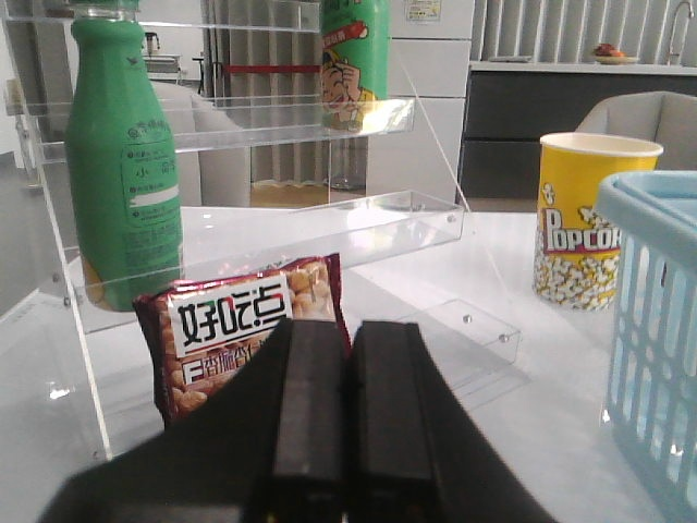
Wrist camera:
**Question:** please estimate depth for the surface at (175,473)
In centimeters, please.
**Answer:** 6.4 cm

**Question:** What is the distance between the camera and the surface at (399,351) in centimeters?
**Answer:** 10.1 cm

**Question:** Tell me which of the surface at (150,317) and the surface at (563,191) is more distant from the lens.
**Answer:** The surface at (563,191)

